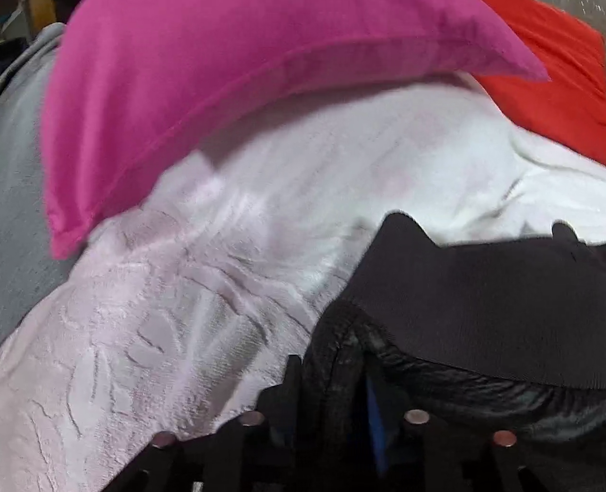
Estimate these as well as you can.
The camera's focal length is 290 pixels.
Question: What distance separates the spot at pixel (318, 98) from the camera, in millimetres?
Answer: ~212 mm

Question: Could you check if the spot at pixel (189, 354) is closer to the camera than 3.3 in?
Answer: no

